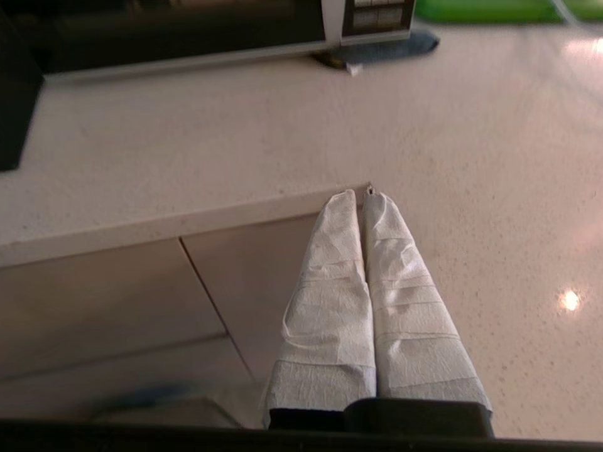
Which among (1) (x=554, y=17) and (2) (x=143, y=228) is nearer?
(2) (x=143, y=228)

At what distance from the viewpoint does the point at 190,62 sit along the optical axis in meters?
0.53

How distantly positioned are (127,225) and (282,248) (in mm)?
163

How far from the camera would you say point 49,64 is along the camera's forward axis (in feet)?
1.66

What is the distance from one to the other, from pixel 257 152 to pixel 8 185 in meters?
0.27

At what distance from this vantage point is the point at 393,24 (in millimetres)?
546

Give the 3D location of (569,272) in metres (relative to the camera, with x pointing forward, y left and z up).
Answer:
(0.372, -0.254, -0.044)

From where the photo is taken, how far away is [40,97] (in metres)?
0.54

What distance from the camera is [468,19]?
602 millimetres

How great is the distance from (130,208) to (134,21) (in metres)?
0.23

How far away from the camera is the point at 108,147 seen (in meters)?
0.48

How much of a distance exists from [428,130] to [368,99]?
9.0 centimetres

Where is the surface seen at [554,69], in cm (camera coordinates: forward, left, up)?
(52.8, -34.0, 21.0)

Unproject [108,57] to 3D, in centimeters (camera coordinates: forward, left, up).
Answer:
(50.5, 23.6, 20.7)

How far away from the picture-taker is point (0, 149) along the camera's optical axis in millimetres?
482

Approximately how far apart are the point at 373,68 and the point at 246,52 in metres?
0.17

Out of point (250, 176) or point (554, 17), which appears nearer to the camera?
point (250, 176)

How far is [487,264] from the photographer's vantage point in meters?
0.38

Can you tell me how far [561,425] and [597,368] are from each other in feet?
0.20

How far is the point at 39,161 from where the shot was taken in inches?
18.65
